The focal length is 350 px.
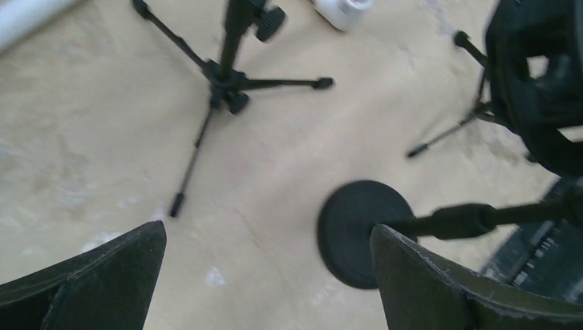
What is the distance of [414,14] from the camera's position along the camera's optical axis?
448mm

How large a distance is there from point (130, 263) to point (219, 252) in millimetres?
201

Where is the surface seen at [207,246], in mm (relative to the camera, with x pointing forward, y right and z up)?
(304, -75, -72)

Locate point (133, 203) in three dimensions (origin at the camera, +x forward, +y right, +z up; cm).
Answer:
(29.4, -13.7, -3.3)

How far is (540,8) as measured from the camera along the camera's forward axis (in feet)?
0.408

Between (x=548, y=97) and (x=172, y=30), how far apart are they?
1.051 ft

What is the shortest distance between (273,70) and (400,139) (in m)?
0.163

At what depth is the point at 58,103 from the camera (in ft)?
0.966

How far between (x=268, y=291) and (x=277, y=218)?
68 millimetres

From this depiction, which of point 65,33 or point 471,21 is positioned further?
point 471,21

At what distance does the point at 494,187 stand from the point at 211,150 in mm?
339

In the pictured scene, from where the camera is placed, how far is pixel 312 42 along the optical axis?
39.0 centimetres

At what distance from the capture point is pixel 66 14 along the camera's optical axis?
0.314m

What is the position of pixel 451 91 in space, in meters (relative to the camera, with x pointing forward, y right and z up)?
(0.437, 0.200, 0.091)

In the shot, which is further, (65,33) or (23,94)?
(65,33)

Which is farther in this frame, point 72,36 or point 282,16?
point 72,36

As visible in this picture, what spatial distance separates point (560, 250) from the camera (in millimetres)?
427

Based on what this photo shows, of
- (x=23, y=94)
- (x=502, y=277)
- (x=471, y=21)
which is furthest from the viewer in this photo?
(x=471, y=21)

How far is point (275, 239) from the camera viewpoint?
325 millimetres

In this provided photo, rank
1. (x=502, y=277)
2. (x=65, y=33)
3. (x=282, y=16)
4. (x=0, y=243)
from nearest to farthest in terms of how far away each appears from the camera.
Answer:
(x=282, y=16) → (x=0, y=243) → (x=65, y=33) → (x=502, y=277)

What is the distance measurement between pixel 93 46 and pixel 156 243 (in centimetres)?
26.3

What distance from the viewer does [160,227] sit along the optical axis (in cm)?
14.3

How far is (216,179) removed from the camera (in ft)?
1.054
